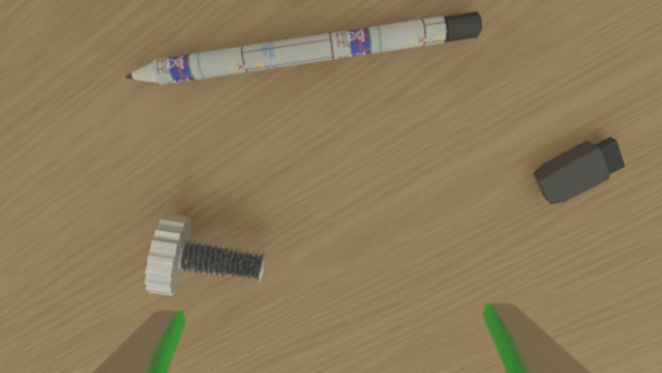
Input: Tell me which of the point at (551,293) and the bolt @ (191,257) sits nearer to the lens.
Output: The bolt @ (191,257).
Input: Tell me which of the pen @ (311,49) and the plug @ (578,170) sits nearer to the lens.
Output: The pen.
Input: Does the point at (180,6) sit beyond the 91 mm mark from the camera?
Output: Yes.
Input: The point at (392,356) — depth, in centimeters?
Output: ~27.3 cm.
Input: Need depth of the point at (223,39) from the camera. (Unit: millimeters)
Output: ~167 mm.
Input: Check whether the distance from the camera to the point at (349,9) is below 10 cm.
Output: No.
